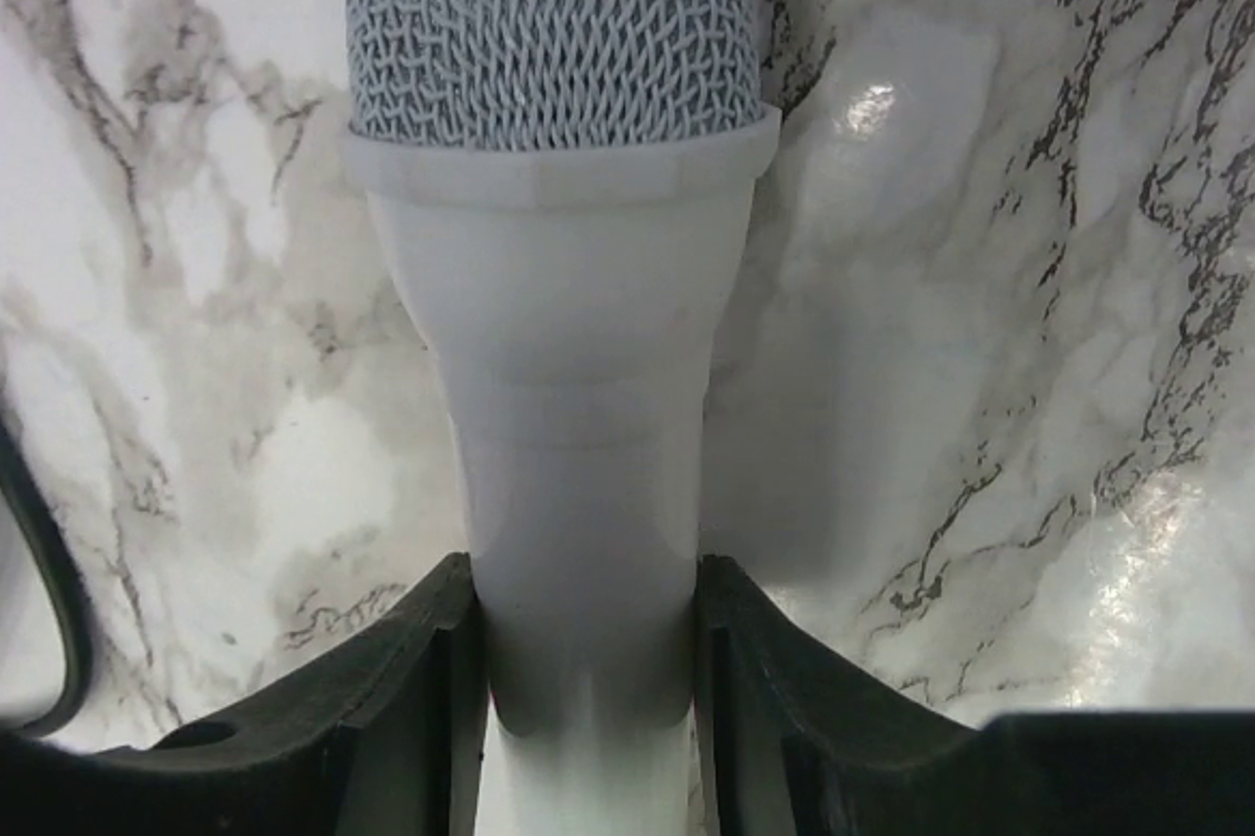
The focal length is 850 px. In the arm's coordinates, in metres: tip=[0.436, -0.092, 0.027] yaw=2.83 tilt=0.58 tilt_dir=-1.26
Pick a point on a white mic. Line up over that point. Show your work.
White mic: at (583, 420)
Spot straight below the gripper: (596, 578)
Offset right in the image ≈ 0.012 m
Offset up in the image ≈ 0.042 m
Image right, in the arm's axes = (cos(yaw), sin(yaw)) = (cos(2.83), sin(2.83)) = (-0.952, 0.307)
Image up, in the arm's axes = (-sin(yaw), cos(yaw)) = (-0.307, -0.952)
Move = offset right · image right + offset up · image up = 0.012 · (-0.952, 0.307) + 0.042 · (-0.307, -0.952) = (-0.024, -0.036) m
Goal = tip + move = (0.436, -0.092) + (-0.024, -0.036) = (0.412, -0.128) m
Distance to move = √((-0.024)² + (-0.036)²) = 0.043 m
Lined up to begin with (within 0.02 m)? 0.043 ≥ 0.02, so no
